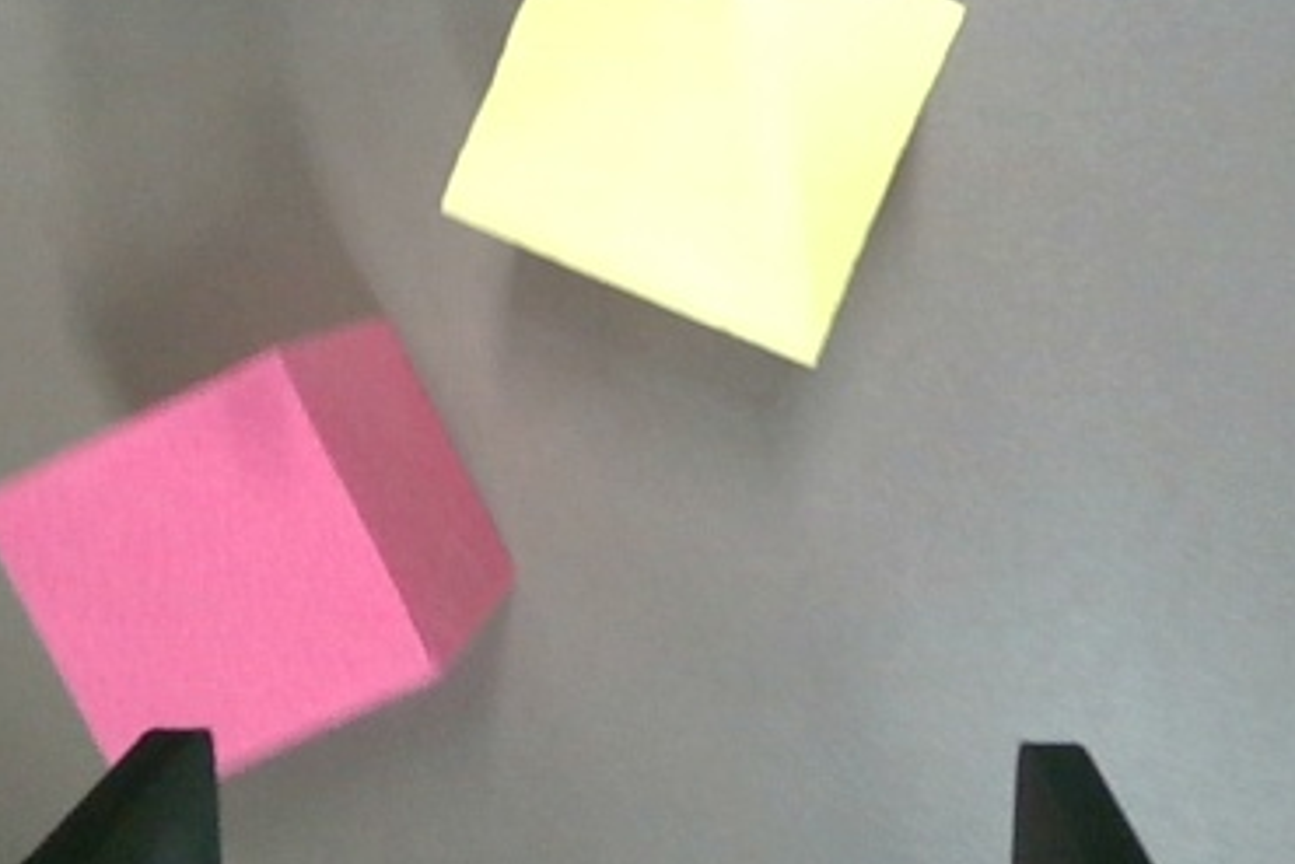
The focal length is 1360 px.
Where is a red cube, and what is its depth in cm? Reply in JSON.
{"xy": [243, 564], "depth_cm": 21.9}
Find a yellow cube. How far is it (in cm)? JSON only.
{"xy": [701, 113], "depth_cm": 20.7}
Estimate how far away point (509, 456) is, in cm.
27.5
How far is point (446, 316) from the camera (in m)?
0.274
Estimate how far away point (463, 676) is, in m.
0.281
